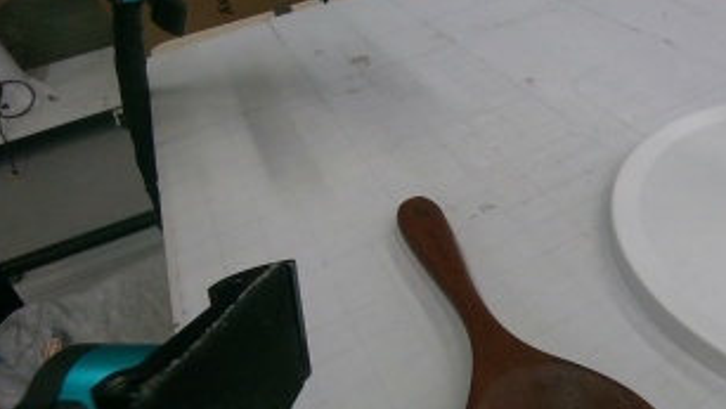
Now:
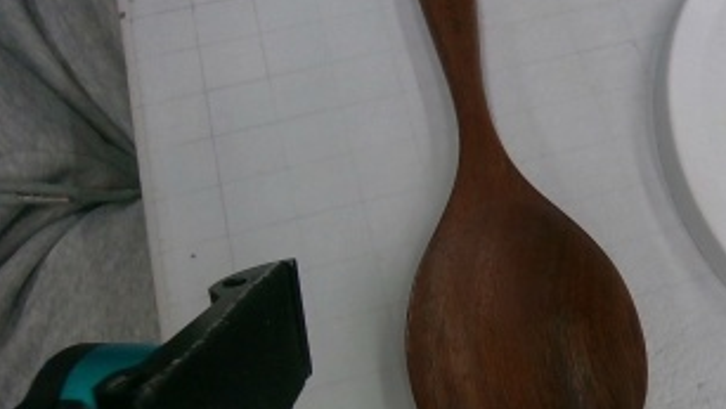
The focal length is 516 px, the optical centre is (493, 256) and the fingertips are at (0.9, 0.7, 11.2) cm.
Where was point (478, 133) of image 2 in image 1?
[482, 323]
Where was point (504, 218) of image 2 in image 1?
[525, 383]
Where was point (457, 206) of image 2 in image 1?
[479, 386]
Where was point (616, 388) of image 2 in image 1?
out of view
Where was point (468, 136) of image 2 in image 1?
[474, 328]
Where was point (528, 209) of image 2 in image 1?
[544, 369]
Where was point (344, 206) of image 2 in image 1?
out of view
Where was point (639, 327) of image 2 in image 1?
out of view
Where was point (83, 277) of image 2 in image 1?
out of view
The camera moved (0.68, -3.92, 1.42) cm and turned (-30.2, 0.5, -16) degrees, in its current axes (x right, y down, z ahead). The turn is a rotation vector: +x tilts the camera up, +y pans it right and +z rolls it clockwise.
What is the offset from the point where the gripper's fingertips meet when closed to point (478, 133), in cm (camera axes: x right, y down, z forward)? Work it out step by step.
Same point in image 1: (482, 323)
Lens distortion: small
Without the rotation = (482, 323) rotated by (30.2, -0.5, 16) degrees = (498, 36)
Disparity in y = 36 − 133 = -97 px
Pixels from centre = 36 − 256 = -220 px
Depth = (focal length × move down − pixels from centre × move ahead) / disparity = (516 × (-3.92) − (-220) × 1.42) / (-97) = (-2022.72 − (-312.4)) / (-97) = -1710.32 / (-97) = 17.6 cm
Right of the camera = (x − centre x) × depth / focal length = (478 − 493) × 17.6 / 516 = -0.5 cm
Down from the camera = (y − centre y) × depth / focal length = (133 − 256) × 17.6 / 516 = -4.2 cm
Offset = (right, down, depth) − fingertips = (-0.5, -4.2, 17.6) − (0.9, 0.7, 11.2) = (-1.4, -4.9, 6.4) cm
Between the fingers? no
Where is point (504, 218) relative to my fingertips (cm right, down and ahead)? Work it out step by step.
Same point in image 1: (525, 383)
Lens distortion: small
Without the rotation = (525, 383) rotated by (30.2, -0.5, 16) degrees = (523, 112)
Disparity in y = 112 − 218 = -106 px
Pixels from centre = 112 − 256 = -144 px
Depth = (focal length × move down − pixels from centre × move ahead) / disparity = (516 × (-3.92) − (-144) × 1.42) / (-106) = (-2022.72 − (-204.48)) / (-106) = -1818.24 / (-106) = 17.2 cm
Right of the camera = (x − centre x) × depth / focal length = (504 − 493) × 17.2 / 516 = 0.4 cm
Down from the camera = (y − centre y) × depth / focal length = (218 − 256) × 17.2 / 516 = -1.3 cm
Offset = (right, down, depth) − fingertips = (0.4, -1.3, 17.2) − (0.9, 0.7, 11.2) = (-0.5, -2.0, 6.0) cm
Between the fingers? no
